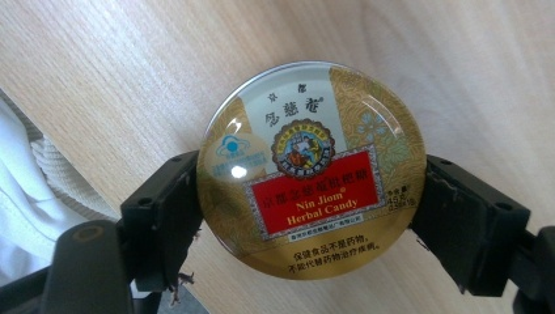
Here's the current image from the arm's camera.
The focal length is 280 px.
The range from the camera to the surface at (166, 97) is 11 centimetres.
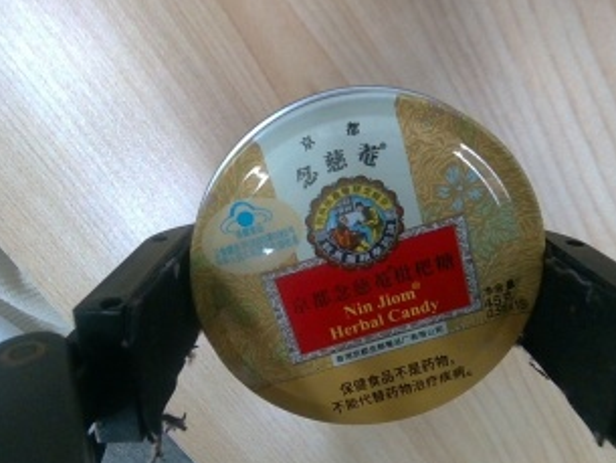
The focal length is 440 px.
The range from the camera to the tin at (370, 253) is 8 centimetres.
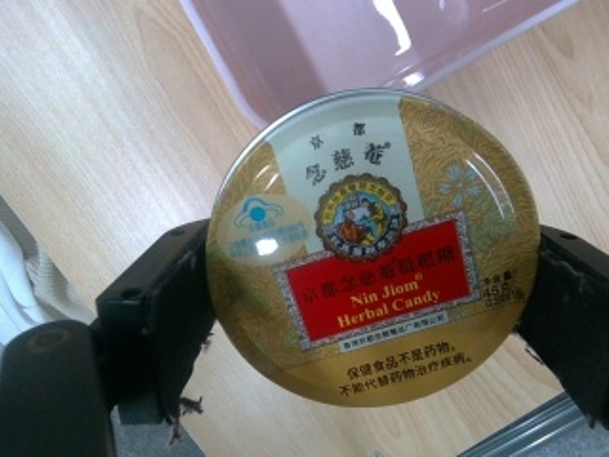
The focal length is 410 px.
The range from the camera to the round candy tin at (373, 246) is 8 centimetres.
